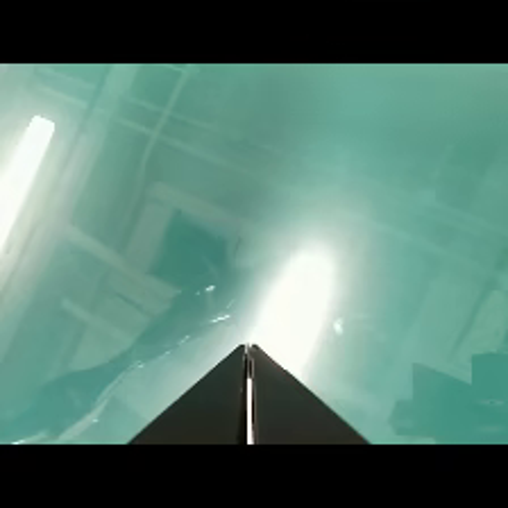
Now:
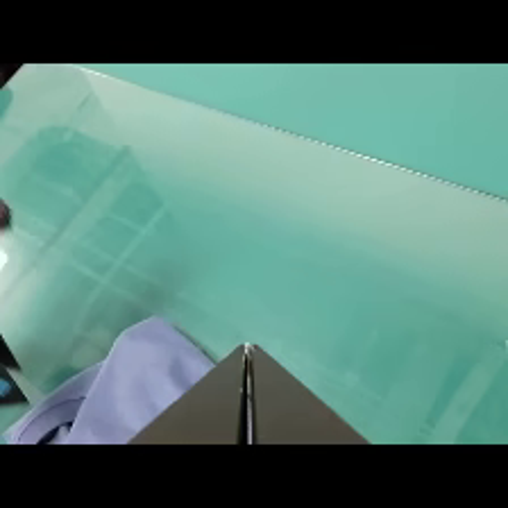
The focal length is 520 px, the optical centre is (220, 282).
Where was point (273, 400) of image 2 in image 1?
on the gripper
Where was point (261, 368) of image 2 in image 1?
on the gripper
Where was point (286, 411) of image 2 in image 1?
on the gripper
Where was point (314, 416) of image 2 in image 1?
on the gripper
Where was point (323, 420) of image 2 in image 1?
on the gripper
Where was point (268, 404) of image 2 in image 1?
on the gripper
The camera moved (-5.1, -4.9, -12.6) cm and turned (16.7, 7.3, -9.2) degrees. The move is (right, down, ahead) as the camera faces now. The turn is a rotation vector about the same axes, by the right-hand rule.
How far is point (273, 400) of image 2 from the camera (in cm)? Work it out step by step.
Same point in image 1: it moves with the camera, so can't triangulate
Depth: about 12.7 cm
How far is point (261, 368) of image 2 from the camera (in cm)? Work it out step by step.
Same point in image 1: it moves with the camera, so can't triangulate
Depth: about 14.8 cm
